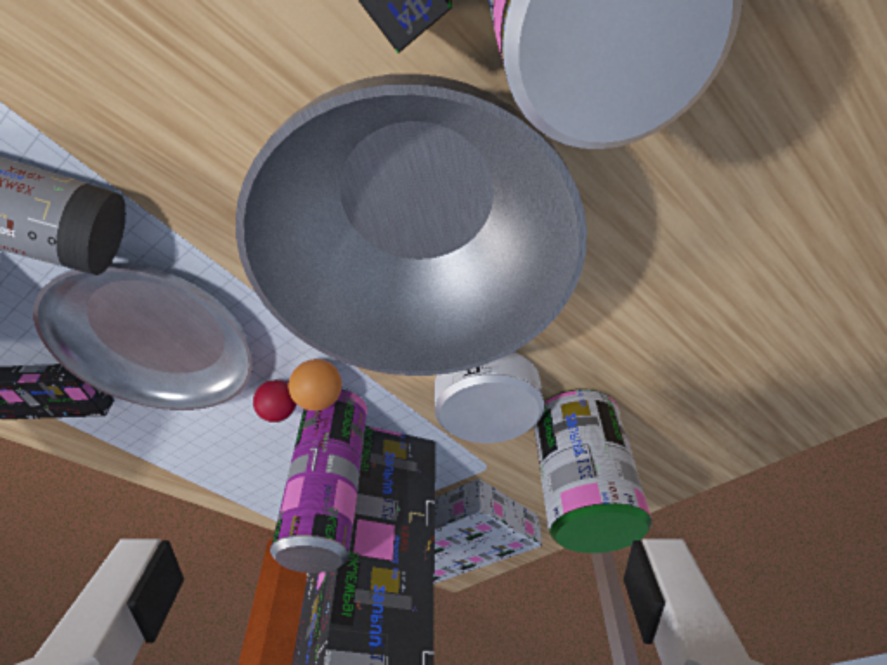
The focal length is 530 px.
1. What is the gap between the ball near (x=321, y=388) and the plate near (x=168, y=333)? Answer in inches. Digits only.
1.1
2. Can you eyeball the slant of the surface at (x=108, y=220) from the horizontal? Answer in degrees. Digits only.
90
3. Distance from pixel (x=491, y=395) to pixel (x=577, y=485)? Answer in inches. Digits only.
3.5
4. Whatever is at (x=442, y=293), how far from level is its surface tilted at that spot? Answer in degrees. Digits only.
47
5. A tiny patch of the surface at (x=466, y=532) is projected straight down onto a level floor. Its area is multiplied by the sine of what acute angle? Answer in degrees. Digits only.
90
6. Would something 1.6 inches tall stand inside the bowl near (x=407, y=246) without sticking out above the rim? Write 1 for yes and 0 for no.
1
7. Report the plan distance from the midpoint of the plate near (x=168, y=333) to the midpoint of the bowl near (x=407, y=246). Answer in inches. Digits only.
8.9
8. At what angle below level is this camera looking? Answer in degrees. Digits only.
46
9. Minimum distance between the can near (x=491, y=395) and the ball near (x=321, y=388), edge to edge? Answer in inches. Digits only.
2.9
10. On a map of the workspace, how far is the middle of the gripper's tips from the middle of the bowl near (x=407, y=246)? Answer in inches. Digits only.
1.8
